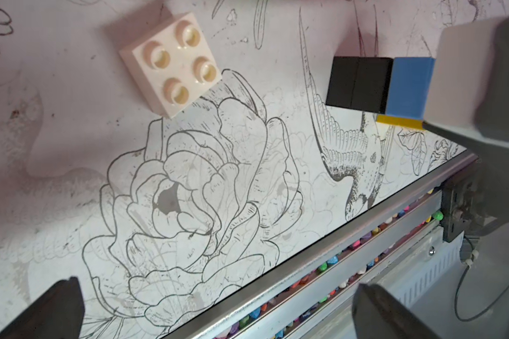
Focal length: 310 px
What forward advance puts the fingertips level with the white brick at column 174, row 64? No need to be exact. about 0.06 m
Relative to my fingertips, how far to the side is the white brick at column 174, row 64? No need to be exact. 0.02 m to the left
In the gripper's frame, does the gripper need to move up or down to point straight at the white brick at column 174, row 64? up
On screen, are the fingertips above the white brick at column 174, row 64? no
